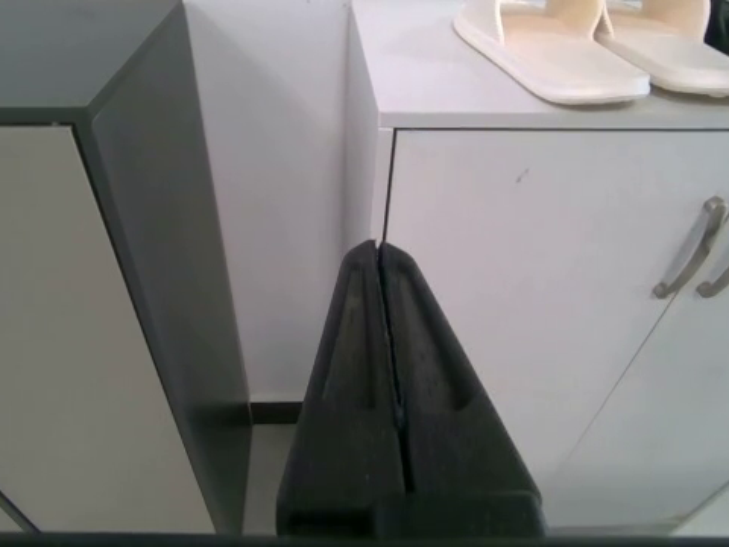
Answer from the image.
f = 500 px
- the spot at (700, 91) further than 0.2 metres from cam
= Yep
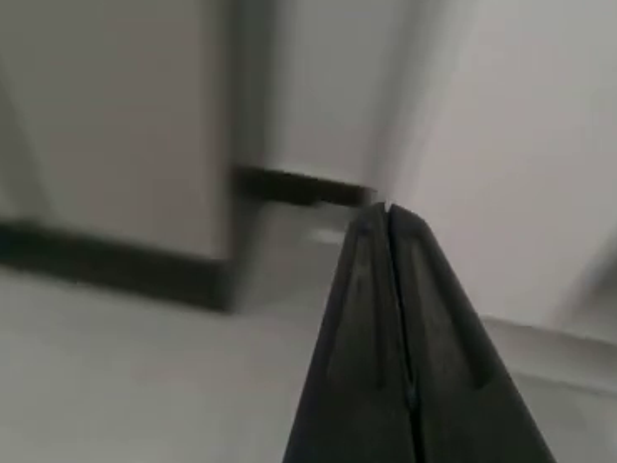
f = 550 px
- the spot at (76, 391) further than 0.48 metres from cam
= Yep
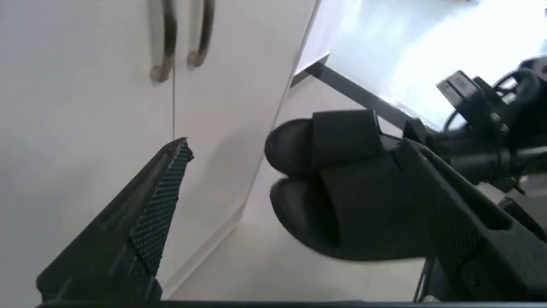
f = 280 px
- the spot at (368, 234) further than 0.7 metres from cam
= Nope
